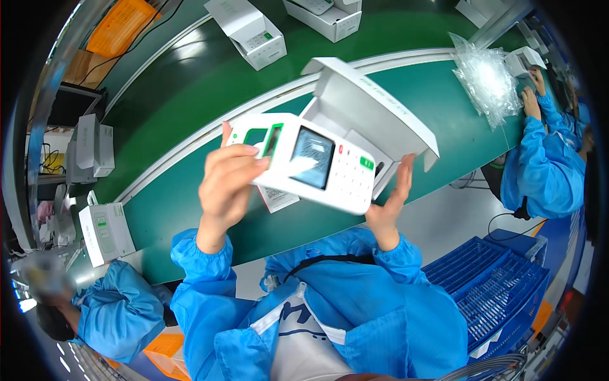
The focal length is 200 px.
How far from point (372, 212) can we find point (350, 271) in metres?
0.11

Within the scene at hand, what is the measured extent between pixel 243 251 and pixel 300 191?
11.73 inches

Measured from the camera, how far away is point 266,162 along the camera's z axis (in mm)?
172

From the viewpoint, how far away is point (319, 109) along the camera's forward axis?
1.192ft

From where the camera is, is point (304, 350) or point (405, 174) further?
point (405, 174)

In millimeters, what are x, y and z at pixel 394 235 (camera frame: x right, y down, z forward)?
(182, 74, 341)

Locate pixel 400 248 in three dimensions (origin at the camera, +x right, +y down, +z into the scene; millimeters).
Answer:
(196, 101, 337)

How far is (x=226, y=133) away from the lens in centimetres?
19.6

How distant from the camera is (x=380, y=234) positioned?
13.52 inches

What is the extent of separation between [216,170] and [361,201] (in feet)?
0.51

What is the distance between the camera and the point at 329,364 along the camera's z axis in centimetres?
15.2

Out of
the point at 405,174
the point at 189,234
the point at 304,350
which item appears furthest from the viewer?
the point at 189,234

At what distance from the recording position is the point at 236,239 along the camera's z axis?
0.42m

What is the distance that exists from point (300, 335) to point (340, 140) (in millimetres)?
232

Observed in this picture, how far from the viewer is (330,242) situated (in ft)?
1.50

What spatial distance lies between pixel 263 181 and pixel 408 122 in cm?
17.1

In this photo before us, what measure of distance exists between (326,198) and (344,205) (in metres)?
0.02

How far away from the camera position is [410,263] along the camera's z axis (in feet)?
1.02

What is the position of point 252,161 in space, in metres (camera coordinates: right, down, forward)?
(-0.043, -0.031, 0.171)

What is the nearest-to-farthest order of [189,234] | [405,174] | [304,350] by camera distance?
[304,350], [405,174], [189,234]

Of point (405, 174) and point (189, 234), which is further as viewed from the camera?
point (189, 234)

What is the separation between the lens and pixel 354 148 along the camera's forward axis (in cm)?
21.2
